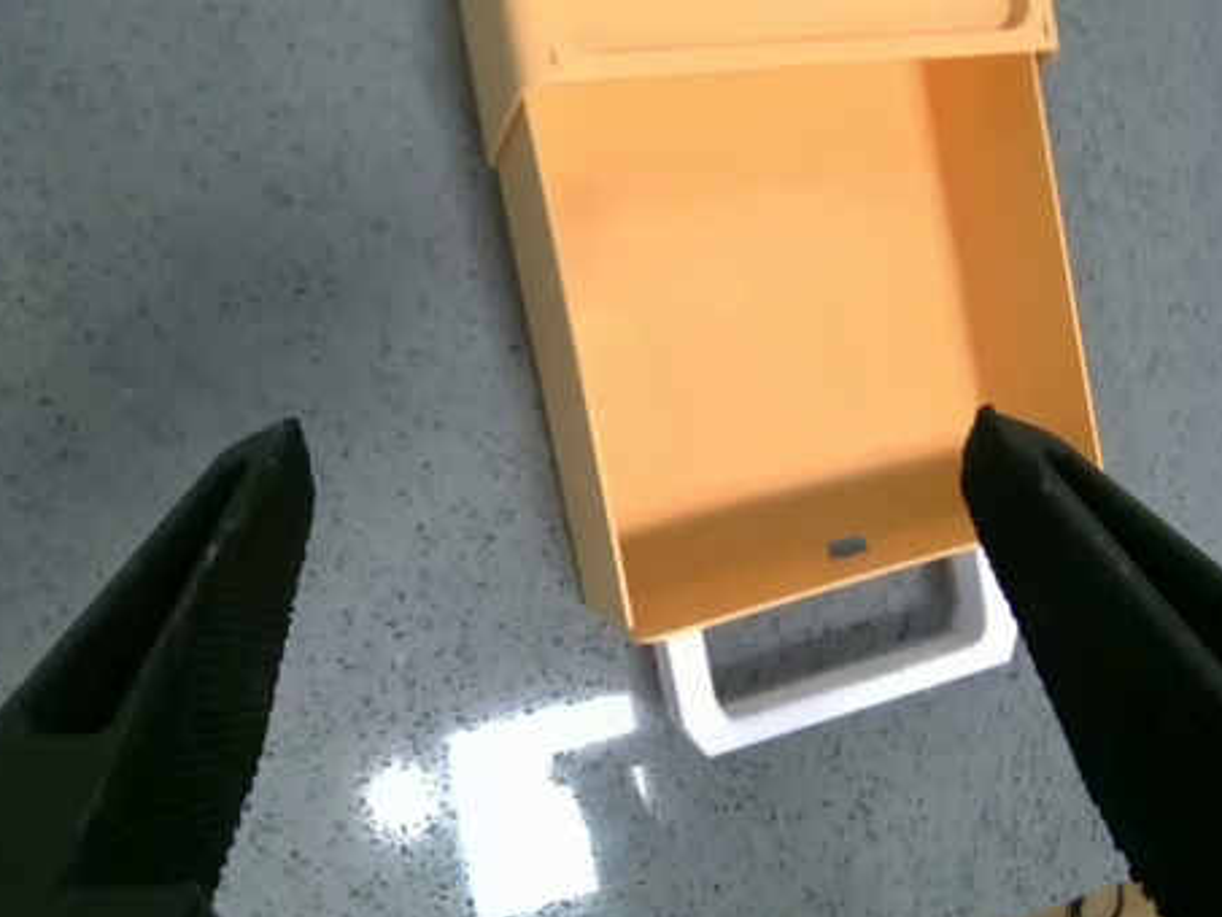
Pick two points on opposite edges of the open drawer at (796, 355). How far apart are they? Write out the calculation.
True span ≈ 20.0 cm
Endpoints: (540, 383), (1079, 326)
Span in pixels = √((1079 − 540)² + (383 − 326)²) = 542 px
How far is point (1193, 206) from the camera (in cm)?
41.0
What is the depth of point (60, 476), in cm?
29.4
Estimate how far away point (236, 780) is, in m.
0.093
